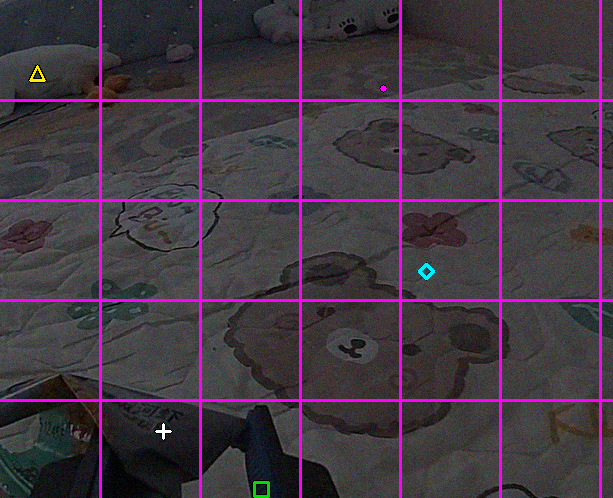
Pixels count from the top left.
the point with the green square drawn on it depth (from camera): 9.5 centimetres
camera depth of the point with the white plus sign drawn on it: 10.0 centimetres
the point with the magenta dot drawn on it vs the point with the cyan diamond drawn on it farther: The point with the magenta dot drawn on it
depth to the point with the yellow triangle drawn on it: 154.2 centimetres
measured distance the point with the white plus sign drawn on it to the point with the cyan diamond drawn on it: 42.7 centimetres
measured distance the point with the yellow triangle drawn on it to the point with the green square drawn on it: 186.3 centimetres
